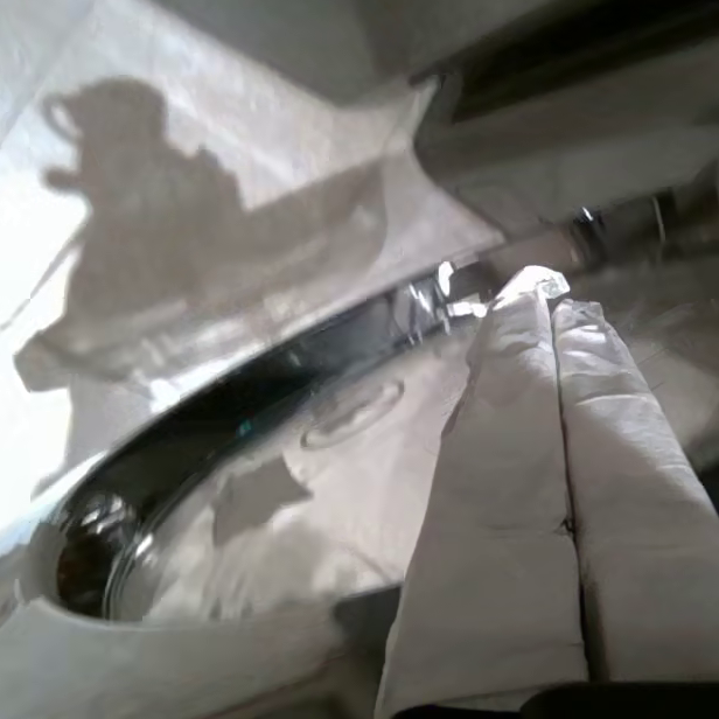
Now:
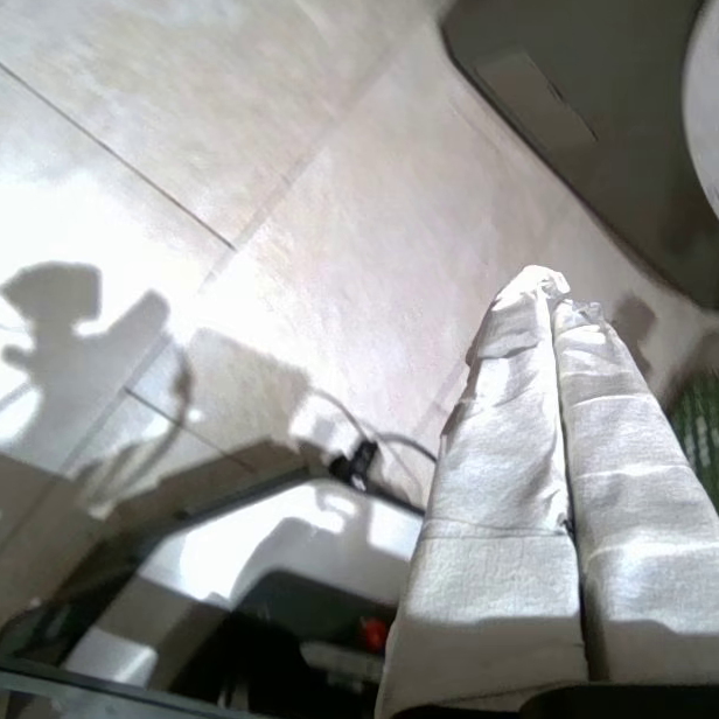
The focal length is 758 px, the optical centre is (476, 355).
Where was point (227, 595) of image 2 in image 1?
out of view
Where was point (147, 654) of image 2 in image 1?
out of view
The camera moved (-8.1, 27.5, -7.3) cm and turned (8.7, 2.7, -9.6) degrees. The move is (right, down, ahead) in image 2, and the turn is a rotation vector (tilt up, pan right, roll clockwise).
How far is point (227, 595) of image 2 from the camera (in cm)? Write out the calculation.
Match in image 1: out of view, so can't triangulate
Estimated depth ≈ 67.3 cm
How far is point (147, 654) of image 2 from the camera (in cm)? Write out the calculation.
Match in image 1: out of view, so can't triangulate
Estimated depth ≈ 62.6 cm
